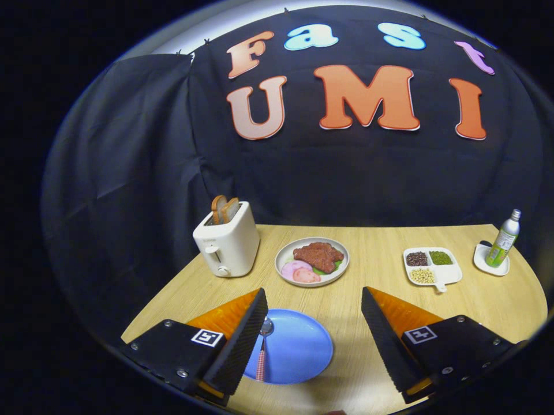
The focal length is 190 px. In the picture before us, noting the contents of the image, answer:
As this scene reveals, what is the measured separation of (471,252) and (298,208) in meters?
0.693

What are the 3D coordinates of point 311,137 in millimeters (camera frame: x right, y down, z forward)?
(117, -296, 641)

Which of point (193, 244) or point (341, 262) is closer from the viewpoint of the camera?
point (341, 262)

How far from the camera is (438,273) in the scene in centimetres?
30.0

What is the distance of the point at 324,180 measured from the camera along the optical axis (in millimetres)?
696

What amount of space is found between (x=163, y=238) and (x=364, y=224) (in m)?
0.957

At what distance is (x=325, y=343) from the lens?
9.36 inches

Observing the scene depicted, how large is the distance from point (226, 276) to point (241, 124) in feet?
2.229

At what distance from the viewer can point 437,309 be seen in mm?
222

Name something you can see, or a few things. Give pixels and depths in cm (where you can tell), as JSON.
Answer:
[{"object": "blue plate", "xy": [298, 348], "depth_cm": 24.9}, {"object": "white toaster", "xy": [226, 245], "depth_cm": 44.2}, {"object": "green bottle", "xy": [503, 240]}, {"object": "spoon", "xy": [263, 346], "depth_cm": 26.4}]

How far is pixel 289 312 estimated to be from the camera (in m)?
0.320

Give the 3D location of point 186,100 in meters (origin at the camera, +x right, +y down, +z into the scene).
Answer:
(-0.533, -0.660, 0.782)

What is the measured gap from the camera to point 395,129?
19.41 inches

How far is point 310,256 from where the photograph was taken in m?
0.490

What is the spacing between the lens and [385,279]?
369mm

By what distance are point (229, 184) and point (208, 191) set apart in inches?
5.43

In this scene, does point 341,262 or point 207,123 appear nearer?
point 341,262

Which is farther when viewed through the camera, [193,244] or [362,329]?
[193,244]
